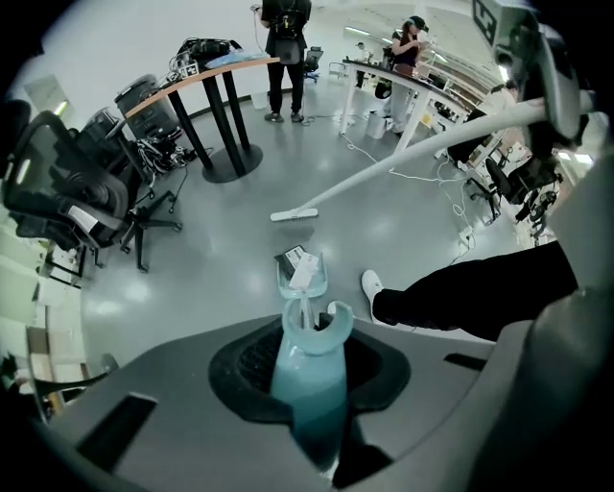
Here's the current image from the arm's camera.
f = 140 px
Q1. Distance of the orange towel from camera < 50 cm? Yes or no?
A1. This image doesn't seem to have an orange towel in it.

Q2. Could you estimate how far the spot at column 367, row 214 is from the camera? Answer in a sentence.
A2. Seen from the camera, the spot at column 367, row 214 lies at a depth of 97.4 cm.

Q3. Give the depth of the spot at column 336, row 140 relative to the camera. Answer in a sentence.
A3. The estimated depth of the spot at column 336, row 140 from the camera is 139.1 cm.

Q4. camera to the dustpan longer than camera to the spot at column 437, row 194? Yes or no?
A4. no

